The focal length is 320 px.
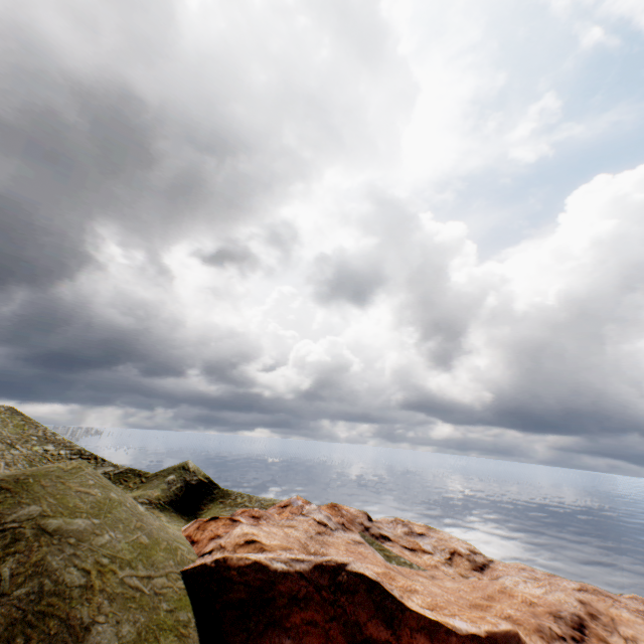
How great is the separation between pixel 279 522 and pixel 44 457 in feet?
106

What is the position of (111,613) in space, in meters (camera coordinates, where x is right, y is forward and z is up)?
(-9.04, 13.81, -12.50)

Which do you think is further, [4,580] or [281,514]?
[281,514]

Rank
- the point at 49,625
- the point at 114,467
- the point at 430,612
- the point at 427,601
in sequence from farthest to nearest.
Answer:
the point at 114,467, the point at 427,601, the point at 430,612, the point at 49,625

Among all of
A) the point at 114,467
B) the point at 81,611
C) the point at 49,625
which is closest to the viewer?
the point at 49,625

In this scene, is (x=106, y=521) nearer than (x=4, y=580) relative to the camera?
No

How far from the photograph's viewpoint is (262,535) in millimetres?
22625

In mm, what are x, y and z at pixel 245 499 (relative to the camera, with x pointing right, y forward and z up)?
(-8741, 36562, -20167)

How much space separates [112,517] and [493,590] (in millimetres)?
31645

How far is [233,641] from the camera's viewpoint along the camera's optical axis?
16.6 meters

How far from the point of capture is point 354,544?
92.6 feet

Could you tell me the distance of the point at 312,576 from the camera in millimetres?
18781

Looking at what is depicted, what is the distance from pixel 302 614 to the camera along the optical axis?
687 inches

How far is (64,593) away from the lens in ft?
43.9

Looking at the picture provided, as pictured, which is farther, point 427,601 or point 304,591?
point 427,601

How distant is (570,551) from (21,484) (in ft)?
353

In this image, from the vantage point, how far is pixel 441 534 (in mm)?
41750

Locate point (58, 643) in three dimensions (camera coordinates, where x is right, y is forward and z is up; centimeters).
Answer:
(-990, 1211, -1209)

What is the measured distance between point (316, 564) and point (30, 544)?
46.8 ft

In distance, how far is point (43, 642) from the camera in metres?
11.9

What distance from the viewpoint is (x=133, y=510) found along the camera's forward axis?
20141mm

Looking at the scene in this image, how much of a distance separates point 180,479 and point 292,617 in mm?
24748

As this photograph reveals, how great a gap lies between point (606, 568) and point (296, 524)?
277ft
